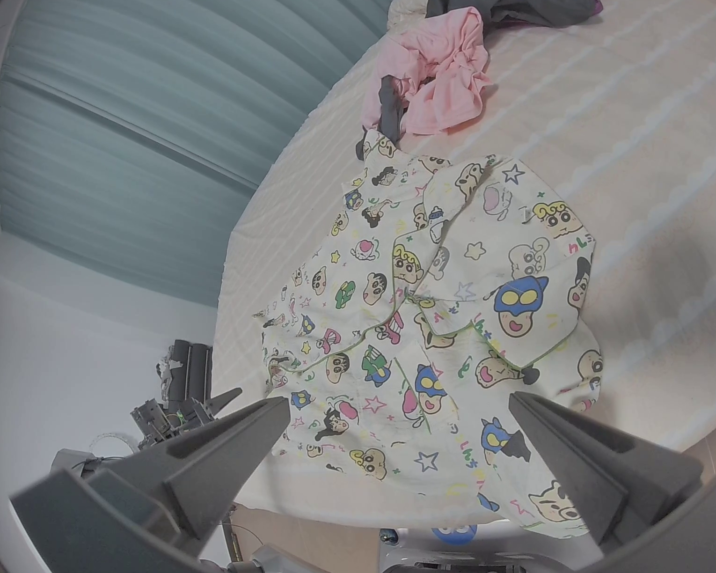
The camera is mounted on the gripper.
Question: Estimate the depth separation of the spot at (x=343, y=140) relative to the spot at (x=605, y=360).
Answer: about 467 mm

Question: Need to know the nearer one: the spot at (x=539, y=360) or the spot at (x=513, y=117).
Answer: the spot at (x=539, y=360)

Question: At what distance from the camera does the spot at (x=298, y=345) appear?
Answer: about 429 mm

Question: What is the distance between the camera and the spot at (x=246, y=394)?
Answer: about 609 mm

